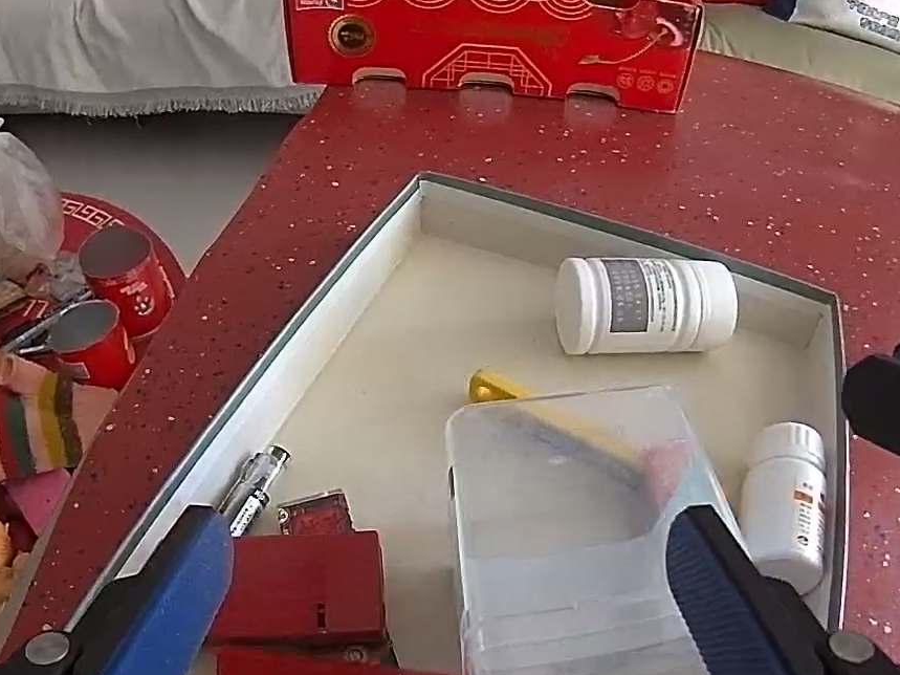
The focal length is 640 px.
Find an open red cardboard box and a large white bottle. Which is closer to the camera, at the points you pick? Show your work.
Open red cardboard box: at (491, 18), depth ≈ 39.8 cm
Large white bottle: at (649, 306), depth ≈ 23.9 cm
Comparison: 23.9 < 39.8
Answer: large white bottle
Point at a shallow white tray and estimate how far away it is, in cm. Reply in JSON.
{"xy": [308, 322], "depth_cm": 24.1}
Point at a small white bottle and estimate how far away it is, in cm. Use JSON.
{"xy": [785, 500], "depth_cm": 18.6}
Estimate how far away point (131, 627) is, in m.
0.072
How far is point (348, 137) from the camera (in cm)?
39.3
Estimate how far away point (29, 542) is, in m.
0.349
